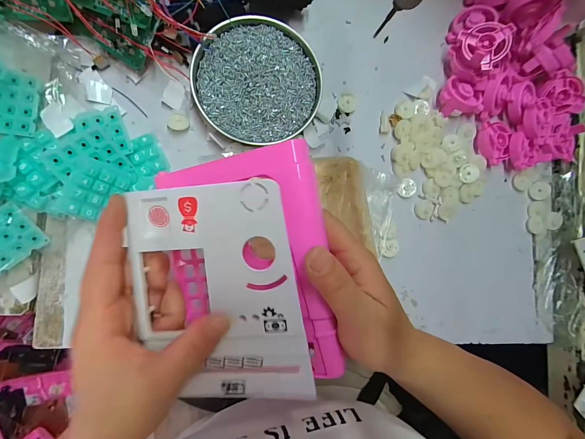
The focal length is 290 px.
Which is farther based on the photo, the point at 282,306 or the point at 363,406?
the point at 363,406

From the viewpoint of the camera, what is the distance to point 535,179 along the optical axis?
38.2 cm

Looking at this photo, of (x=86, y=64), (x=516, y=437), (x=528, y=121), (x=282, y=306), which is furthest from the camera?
(x=528, y=121)

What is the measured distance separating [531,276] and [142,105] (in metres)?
0.518

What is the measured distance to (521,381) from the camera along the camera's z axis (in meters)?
0.279

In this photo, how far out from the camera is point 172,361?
17.2cm

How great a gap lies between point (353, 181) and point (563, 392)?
415 millimetres

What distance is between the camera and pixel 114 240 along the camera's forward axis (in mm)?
186

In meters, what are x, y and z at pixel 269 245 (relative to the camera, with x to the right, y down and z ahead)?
(-0.014, 0.016, 0.180)

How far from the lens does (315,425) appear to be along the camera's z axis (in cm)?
22.5

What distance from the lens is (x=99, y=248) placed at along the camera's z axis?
0.179 m

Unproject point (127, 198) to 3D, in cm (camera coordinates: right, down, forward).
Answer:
(-10.9, -1.4, 19.2)

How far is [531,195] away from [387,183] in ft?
0.684

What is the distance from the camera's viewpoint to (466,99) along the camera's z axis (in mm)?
354

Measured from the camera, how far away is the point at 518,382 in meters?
0.276

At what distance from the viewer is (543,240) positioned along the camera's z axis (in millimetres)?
386

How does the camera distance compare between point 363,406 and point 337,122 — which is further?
point 337,122

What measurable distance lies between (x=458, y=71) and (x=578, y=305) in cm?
33.5

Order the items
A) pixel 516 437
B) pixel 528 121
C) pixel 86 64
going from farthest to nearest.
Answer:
pixel 528 121, pixel 86 64, pixel 516 437

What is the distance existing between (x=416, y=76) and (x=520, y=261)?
0.895 feet

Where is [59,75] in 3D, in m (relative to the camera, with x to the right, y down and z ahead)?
(-0.236, -0.145, 0.294)

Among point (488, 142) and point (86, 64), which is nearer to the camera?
point (86, 64)

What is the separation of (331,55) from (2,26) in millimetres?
329
